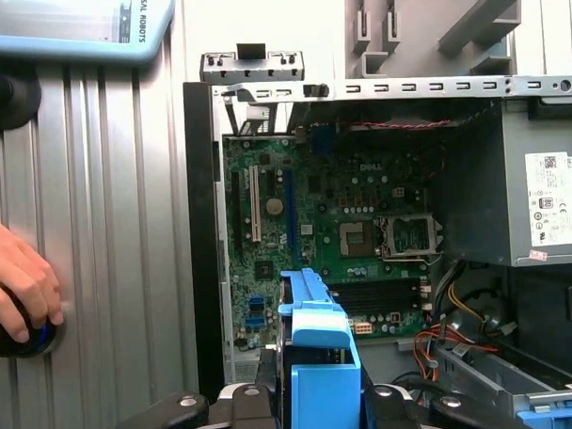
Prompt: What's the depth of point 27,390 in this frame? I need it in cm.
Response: Roughly 42.6 centimetres.

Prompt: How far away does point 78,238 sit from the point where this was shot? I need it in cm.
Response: Close to 43.7 centimetres.

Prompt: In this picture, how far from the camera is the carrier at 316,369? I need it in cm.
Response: The depth is 11.2 centimetres.

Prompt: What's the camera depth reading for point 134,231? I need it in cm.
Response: Depth: 44.2 centimetres.

